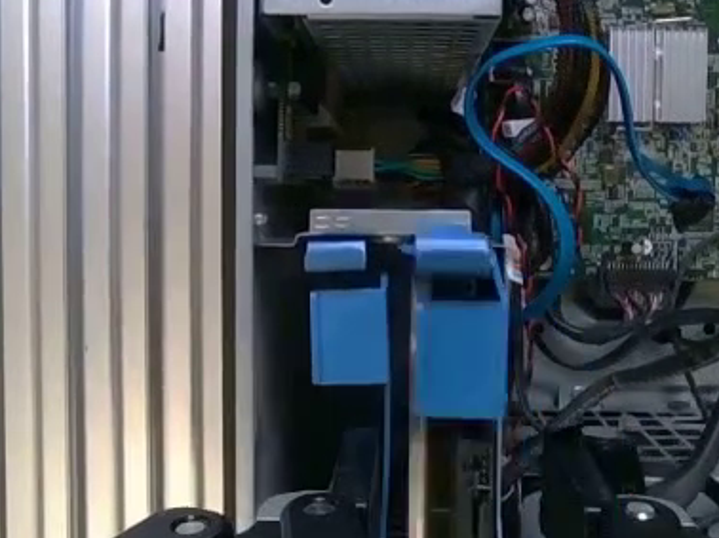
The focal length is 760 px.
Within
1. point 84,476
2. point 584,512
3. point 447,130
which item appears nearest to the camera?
point 584,512

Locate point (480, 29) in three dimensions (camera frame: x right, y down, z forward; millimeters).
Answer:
(33, -66, 202)

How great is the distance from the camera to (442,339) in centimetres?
19.9

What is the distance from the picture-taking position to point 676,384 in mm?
350

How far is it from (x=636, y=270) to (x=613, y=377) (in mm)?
50

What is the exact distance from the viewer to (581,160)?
0.334 metres

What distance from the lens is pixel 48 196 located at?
363mm

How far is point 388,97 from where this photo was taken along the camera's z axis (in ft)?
1.049

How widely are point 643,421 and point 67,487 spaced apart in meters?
0.274

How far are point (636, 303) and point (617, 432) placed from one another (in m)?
0.058

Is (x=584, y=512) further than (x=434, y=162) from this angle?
No

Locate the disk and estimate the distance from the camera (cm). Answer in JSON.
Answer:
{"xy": [449, 523], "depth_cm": 21.2}

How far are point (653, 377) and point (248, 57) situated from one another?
0.250m

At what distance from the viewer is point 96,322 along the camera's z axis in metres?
0.368

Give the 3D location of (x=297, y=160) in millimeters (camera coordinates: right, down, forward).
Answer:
(-18, -32, 220)

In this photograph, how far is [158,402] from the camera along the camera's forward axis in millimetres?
370

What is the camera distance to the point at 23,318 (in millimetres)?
369
